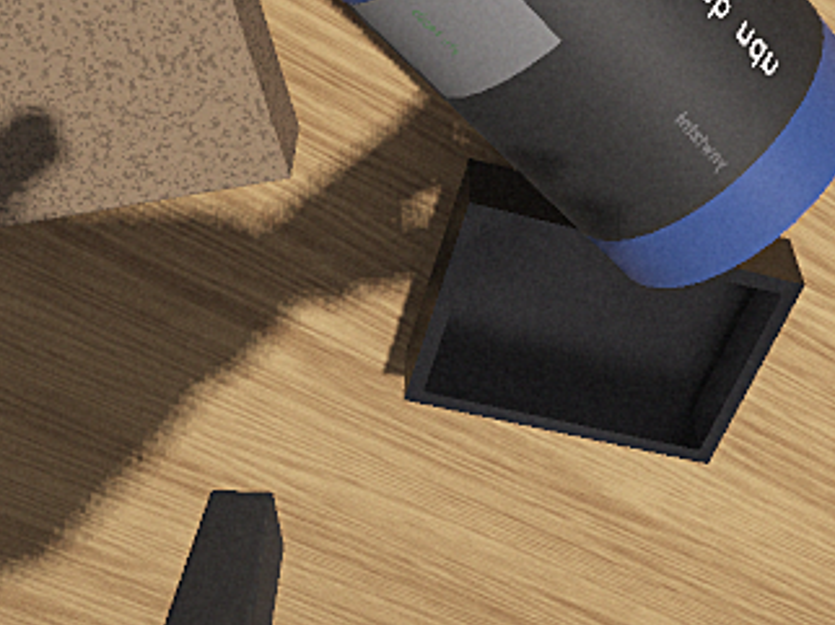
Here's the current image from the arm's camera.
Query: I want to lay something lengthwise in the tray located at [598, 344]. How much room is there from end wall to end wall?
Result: 3 inches
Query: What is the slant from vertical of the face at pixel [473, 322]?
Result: 90 deg
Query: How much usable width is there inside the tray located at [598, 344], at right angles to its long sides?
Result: 2 inches
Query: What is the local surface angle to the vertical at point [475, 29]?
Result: 72 deg
